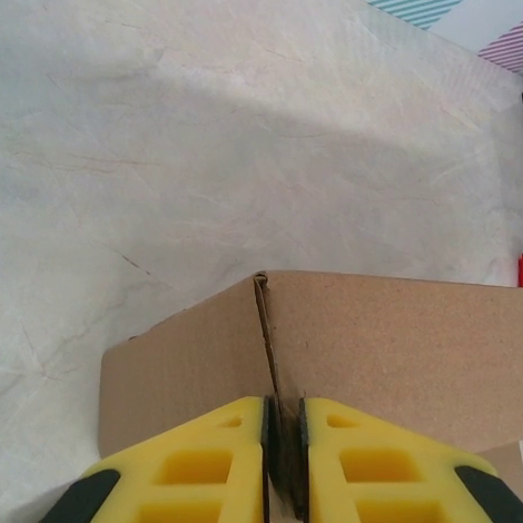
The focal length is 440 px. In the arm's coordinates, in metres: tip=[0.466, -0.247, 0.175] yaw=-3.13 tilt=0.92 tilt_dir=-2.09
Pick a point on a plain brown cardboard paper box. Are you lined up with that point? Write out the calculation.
Plain brown cardboard paper box: pixel (479, 367)
Going straight down, the gripper lands at: (178, 413)
Gap right in the image ≈ 0.073 m
Gap up in the image ≈ 0.012 m
Image right, in the arm's axes = (cos(yaw), sin(yaw)) = (cos(-3.13), sin(-3.13)) = (-1.000, -0.012)
Image up, in the arm's axes = (-sin(yaw), cos(yaw)) = (0.012, -1.000)
Move = gap right × image right + gap up × image up = 0.073 × (-1.000, -0.012) + 0.012 × (0.012, -1.000) = (-0.073, -0.013) m
Target = tip + move = (0.466, -0.247) + (-0.073, -0.013) = (0.393, -0.260) m
Distance to move = √((-0.073)² + (-0.013)²) = 0.074 m
Lined up (within 0.02 m)? 0.074 ≥ 0.02, so no
